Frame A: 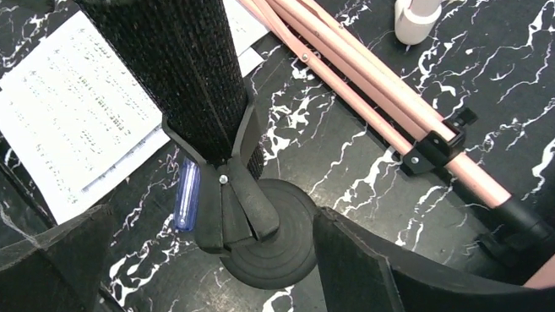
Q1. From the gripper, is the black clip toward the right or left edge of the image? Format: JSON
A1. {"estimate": "right"}

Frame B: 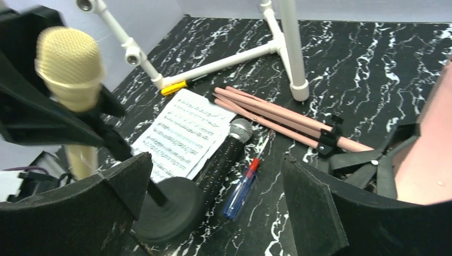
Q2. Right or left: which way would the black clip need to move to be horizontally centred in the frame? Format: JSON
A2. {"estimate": "left"}

